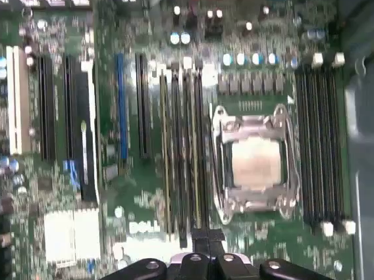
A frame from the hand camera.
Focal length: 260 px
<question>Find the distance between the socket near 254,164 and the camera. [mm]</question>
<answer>228mm or so.</answer>
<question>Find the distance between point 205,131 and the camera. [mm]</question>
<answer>232mm or so.</answer>
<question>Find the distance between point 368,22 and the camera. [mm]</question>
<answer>205mm or so.</answer>
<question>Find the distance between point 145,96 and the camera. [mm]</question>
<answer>229mm or so.</answer>
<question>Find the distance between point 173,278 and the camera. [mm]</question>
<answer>103mm or so.</answer>
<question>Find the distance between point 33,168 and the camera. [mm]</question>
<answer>222mm or so.</answer>
